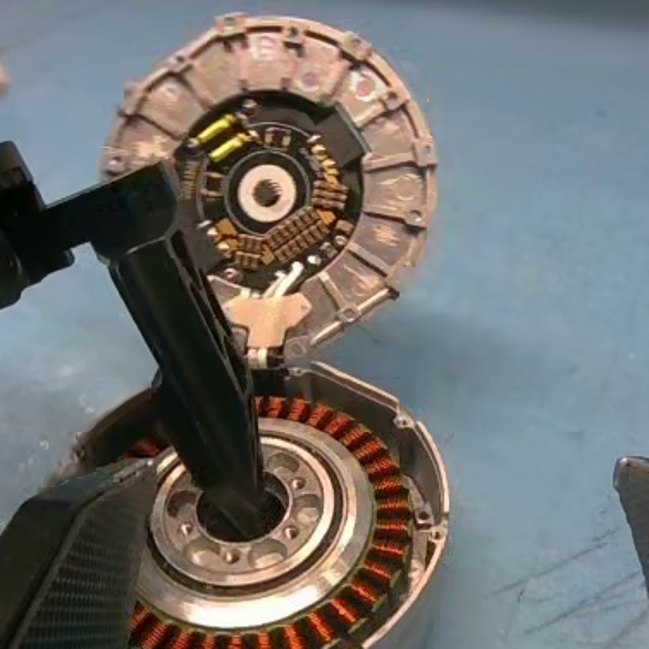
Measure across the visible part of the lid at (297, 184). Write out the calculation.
Actual span ≈ 8.5 cm
Edges: (189, 45), (388, 301)
Span in pixels = √((388 - 189)² + (301 - 45)²) = 324 px
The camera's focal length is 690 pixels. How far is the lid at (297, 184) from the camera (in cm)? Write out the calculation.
Distance from the camera = focal length · actual span / span in pixels = 690 · 8.5 / 324 = 18.1 cm
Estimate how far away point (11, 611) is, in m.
0.06
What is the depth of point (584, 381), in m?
0.22
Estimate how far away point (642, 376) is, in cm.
22.0
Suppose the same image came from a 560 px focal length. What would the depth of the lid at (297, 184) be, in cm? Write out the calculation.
Distance from the camera = focal length · actual span / span in pixels = 560 · 8.5 / 324 = 14.7 cm
